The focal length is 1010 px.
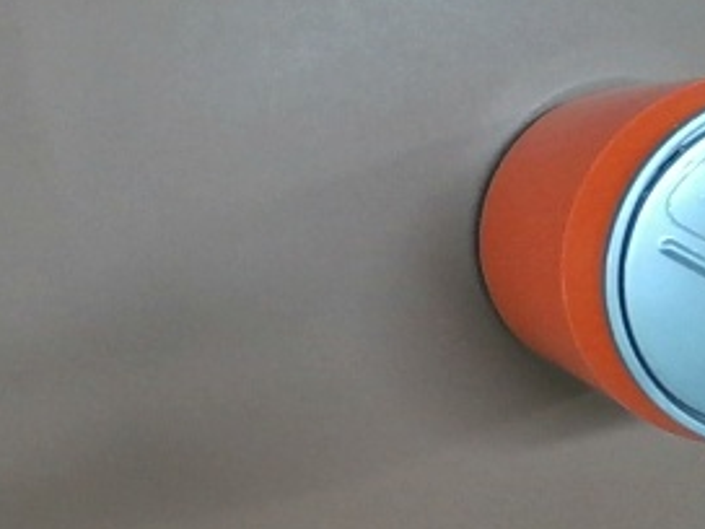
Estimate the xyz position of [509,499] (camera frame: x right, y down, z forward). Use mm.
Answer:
(103, 157, 682)

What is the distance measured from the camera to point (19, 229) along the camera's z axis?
24.59 inches

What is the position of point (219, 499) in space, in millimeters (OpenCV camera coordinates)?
(-90, 157, 662)

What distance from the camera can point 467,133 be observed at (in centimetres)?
64.6

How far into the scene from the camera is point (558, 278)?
0.51 meters

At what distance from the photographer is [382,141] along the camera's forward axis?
2.105 feet

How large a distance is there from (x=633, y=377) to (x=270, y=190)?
0.26m

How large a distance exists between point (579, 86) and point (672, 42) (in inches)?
2.46

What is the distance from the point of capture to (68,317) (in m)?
0.64

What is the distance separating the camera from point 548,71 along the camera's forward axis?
64.6 centimetres

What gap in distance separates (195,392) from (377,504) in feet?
0.47

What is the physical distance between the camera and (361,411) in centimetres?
66.4

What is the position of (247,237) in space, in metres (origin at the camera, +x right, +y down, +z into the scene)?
(-0.069, -0.017, 0.641)

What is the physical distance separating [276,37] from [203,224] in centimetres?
12.5

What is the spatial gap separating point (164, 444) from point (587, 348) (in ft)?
0.96

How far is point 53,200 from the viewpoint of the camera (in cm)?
62.5

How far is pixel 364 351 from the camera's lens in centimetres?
65.9

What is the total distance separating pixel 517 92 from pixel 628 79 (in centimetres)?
6.9
